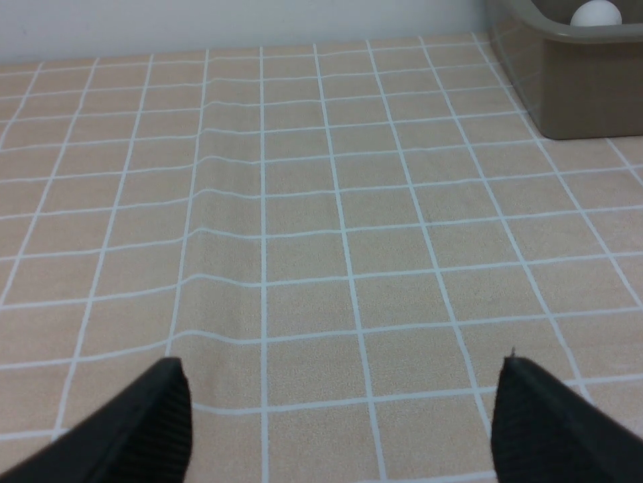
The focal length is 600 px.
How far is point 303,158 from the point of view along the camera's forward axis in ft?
1.315

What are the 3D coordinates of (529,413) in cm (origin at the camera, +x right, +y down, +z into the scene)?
(3.2, 2.7, 9.4)

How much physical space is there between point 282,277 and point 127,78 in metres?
0.257

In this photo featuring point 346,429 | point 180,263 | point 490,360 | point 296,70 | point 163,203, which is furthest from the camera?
point 296,70

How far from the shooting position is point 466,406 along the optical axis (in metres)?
0.259

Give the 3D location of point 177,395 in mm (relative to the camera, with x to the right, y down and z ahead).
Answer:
(-24, 26, 101)

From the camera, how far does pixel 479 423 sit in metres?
0.253

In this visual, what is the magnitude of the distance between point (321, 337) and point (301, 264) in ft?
0.168

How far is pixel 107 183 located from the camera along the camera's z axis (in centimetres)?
37.9

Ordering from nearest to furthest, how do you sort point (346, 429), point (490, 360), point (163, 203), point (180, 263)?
point (346, 429) < point (490, 360) < point (180, 263) < point (163, 203)

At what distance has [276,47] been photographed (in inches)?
20.81

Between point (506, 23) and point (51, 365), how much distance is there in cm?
36.8

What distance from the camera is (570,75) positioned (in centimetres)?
37.1

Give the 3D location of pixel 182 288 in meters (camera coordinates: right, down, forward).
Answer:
(-0.071, 0.024, 0.312)

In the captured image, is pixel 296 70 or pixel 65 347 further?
pixel 296 70

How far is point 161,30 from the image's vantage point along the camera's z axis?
1.763 ft

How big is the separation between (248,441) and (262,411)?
0.050 feet

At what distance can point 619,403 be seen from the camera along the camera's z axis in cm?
26.2

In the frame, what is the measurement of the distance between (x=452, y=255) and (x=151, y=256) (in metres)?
0.164

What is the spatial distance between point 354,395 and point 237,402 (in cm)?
5.1

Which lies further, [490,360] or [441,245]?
[441,245]

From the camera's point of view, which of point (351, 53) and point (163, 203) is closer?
point (163, 203)

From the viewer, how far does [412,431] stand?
0.820ft
